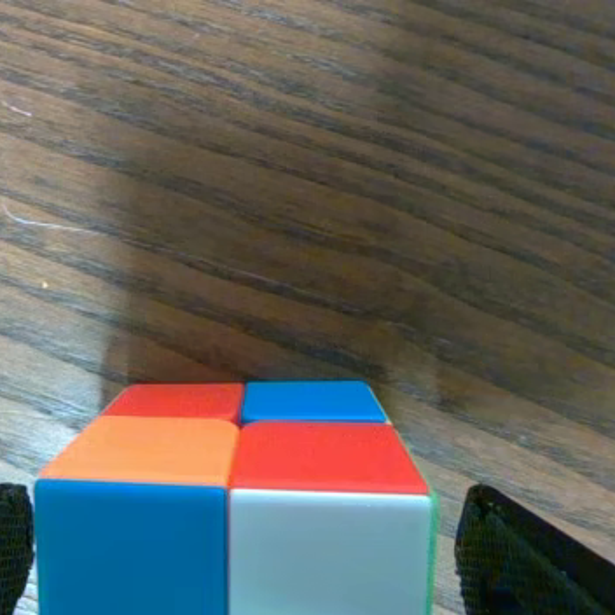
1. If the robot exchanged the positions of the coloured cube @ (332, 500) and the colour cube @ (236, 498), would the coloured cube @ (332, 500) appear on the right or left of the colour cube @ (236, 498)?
left
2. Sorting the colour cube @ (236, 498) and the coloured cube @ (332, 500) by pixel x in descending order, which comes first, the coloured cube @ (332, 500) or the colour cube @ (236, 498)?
the coloured cube
